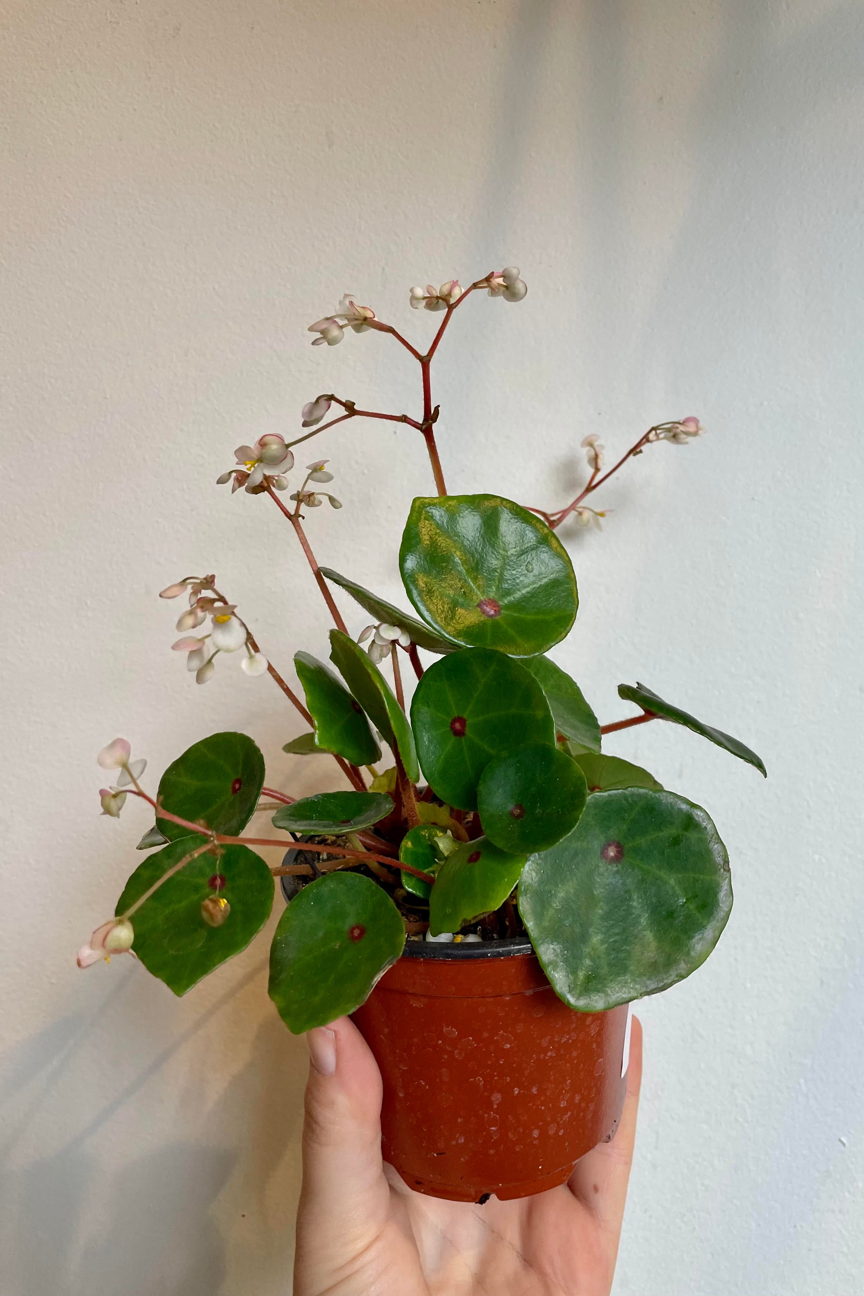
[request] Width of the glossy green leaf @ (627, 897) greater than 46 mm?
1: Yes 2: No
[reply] 1
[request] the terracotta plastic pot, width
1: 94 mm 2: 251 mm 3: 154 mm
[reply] 1
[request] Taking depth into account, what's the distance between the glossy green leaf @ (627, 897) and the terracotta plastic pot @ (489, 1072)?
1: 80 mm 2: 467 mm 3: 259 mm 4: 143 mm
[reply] 1
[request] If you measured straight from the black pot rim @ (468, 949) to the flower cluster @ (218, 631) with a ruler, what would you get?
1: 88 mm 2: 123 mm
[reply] 2
